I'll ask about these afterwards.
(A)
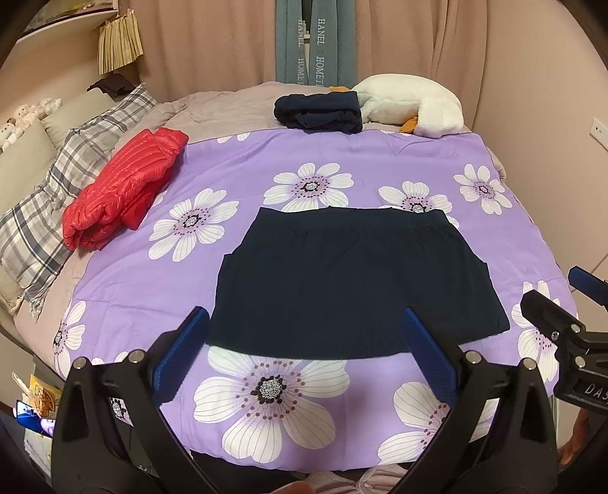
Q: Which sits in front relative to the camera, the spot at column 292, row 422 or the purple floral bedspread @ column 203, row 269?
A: The spot at column 292, row 422 is nearer the lens.
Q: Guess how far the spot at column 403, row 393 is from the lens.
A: Somewhere near 11.3 in.
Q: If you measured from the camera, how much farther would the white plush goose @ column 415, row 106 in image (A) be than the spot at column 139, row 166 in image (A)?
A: 4.9 in behind.
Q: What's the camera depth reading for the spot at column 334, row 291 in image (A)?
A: 16.0 in, roughly.
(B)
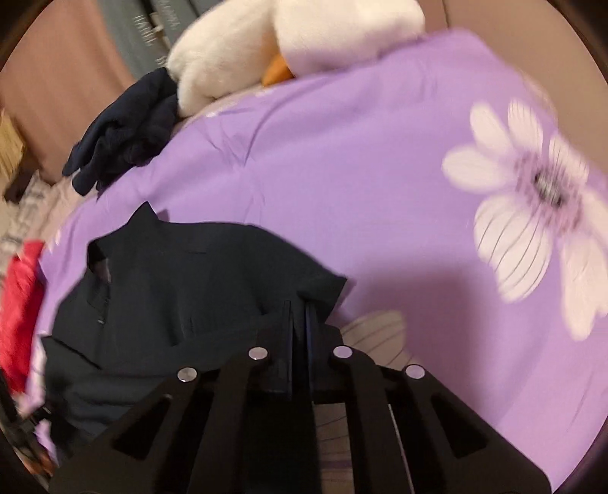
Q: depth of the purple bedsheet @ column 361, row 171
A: Roughly 7.9 in.
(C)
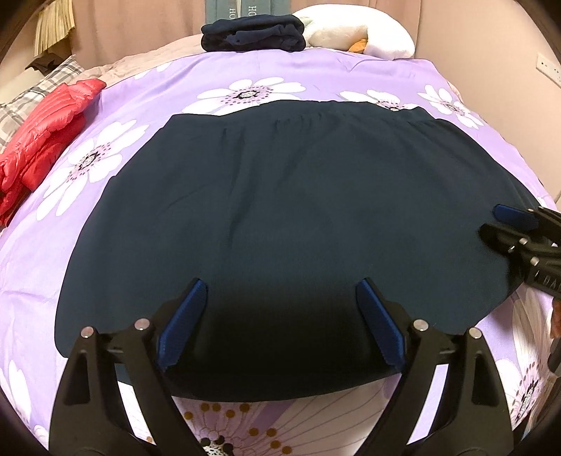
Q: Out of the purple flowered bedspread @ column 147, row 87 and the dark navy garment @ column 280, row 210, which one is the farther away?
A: The purple flowered bedspread, it's more distant.
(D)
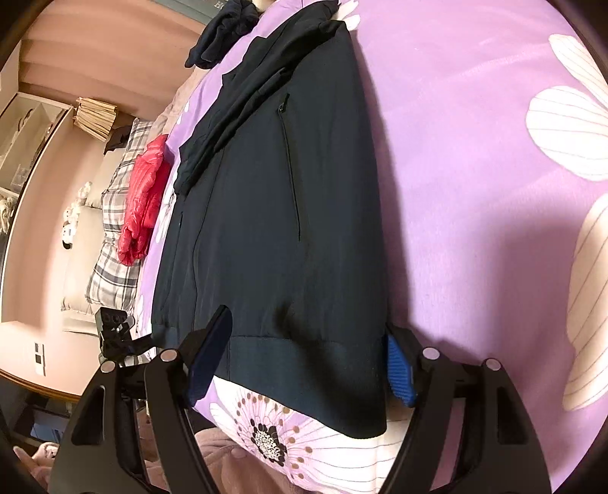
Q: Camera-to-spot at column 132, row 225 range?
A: It's about 29.4 in away.
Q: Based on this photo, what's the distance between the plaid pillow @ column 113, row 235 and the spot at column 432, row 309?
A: Somewhere around 53.8 in.
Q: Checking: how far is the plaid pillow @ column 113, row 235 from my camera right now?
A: It's about 37.5 in away.
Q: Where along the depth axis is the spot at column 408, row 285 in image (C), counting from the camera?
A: Maybe 4.4 in.
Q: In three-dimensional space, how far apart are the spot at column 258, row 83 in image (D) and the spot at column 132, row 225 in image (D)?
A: About 30.7 in, straight-line.
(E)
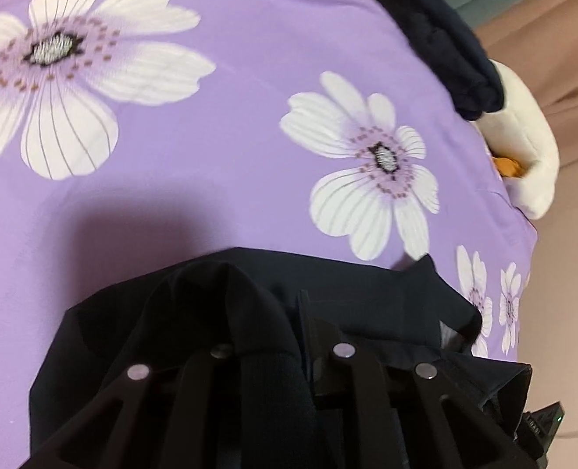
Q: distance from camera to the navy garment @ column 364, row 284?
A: 7.0 in.
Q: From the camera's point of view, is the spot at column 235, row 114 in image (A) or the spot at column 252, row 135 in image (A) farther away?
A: That would be the spot at column 235, row 114 in image (A).
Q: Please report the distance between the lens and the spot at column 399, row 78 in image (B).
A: Approximately 8.6 in.
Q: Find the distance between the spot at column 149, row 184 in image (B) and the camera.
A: The depth is 11.4 in.
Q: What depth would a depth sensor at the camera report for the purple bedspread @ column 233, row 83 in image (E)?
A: About 7.5 in from the camera.
